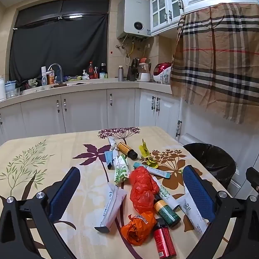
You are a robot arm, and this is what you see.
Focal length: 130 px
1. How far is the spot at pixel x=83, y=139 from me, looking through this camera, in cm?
43.3 cm
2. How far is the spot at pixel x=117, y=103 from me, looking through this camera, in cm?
123.2 cm
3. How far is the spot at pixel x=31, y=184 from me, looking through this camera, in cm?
21.2 cm
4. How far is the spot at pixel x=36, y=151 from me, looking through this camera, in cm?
34.2 cm
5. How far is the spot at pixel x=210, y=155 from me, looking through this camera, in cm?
52.7 cm
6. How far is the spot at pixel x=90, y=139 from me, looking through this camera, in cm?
44.1 cm
